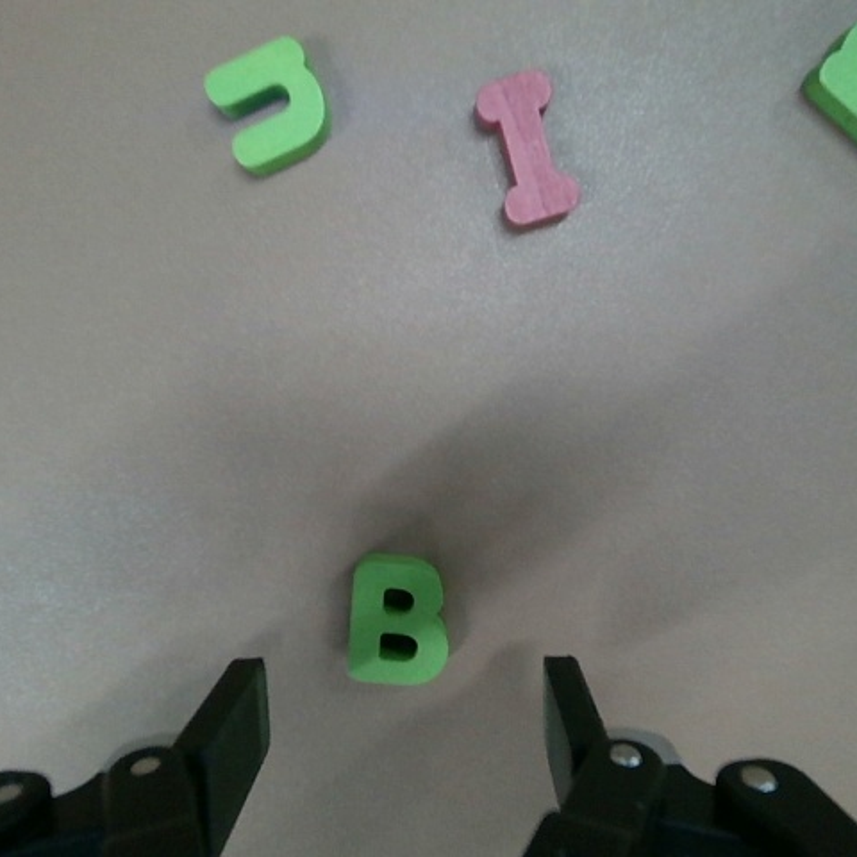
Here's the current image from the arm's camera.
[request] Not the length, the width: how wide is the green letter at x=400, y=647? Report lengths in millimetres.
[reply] 22
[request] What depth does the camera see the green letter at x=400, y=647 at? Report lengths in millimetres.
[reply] 175
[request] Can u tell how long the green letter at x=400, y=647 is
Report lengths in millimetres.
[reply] 32
